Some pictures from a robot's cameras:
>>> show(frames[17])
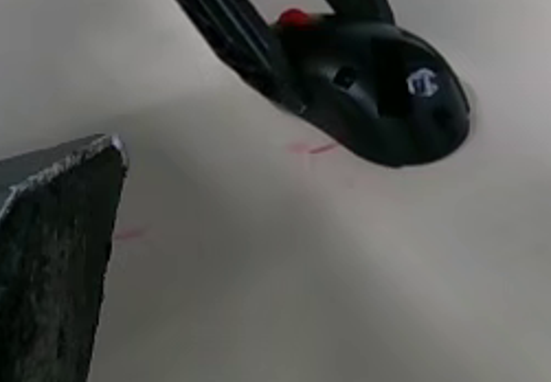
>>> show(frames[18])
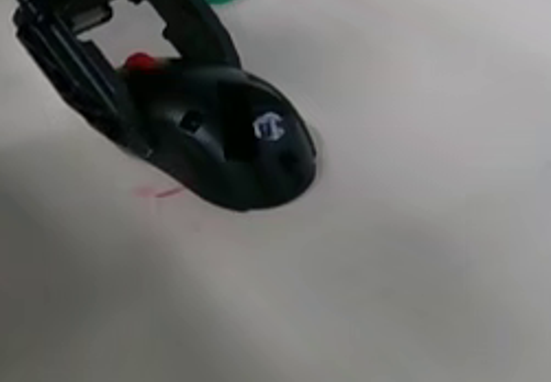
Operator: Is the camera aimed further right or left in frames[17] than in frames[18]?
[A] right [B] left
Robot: B
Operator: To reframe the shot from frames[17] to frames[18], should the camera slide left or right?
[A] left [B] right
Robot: B
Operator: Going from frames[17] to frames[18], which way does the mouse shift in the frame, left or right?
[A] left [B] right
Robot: A
